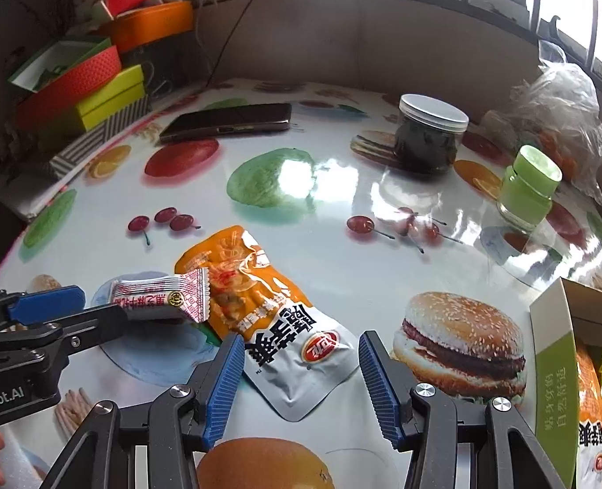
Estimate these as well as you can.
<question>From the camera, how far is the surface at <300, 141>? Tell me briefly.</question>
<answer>The distance from the camera to the surface at <300, 141> is 27 centimeters.</answer>
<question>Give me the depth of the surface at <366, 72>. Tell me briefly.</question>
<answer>Along the camera's viewing axis, the surface at <366, 72> is 42 centimeters out.</answer>
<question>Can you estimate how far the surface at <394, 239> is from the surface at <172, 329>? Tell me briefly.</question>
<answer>The Euclidean distance from the surface at <172, 329> to the surface at <394, 239> measures 15 centimeters.</answer>
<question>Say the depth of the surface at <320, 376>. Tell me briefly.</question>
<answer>The camera sees the surface at <320, 376> at a depth of 12 centimeters.</answer>
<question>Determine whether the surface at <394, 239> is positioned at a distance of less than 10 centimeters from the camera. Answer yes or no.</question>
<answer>no</answer>
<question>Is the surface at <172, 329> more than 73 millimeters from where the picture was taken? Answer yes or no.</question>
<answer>yes</answer>
